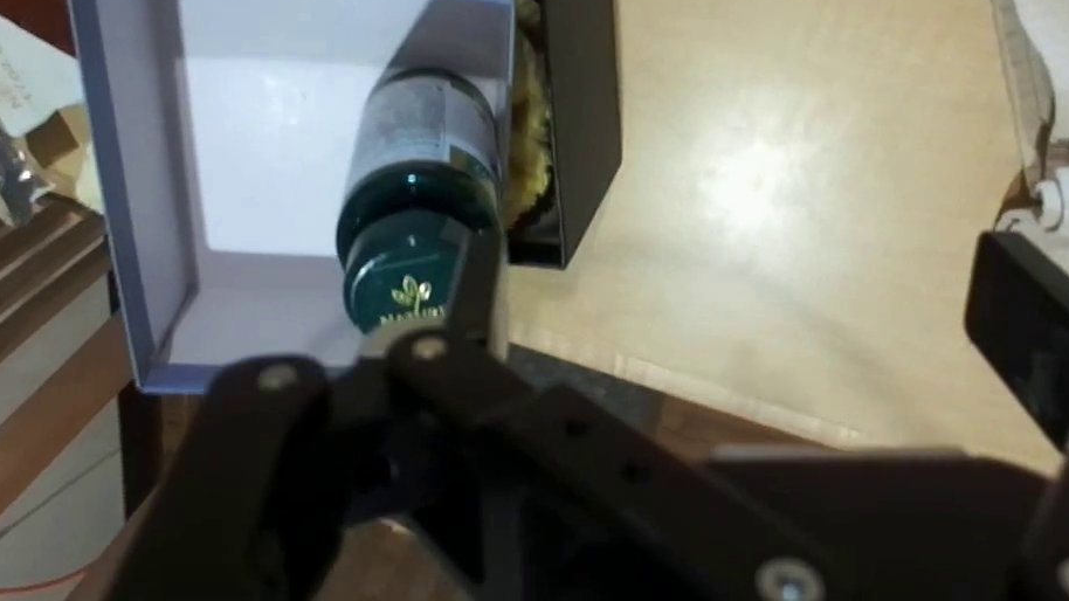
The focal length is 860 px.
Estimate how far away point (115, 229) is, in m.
0.280
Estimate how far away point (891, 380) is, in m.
0.463
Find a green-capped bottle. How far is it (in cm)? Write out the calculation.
Location: (423, 166)
Endpoints: (348, 189), (497, 222)
Size in the image = sqrt((497 - 348)**2 + (222 - 189)**2) = 153 px
Real size ~ 4.3 cm
Depth = focal length * real size / size in the image = 860 * 4.3 / 153 = 24.2 cm
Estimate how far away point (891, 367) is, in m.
0.460
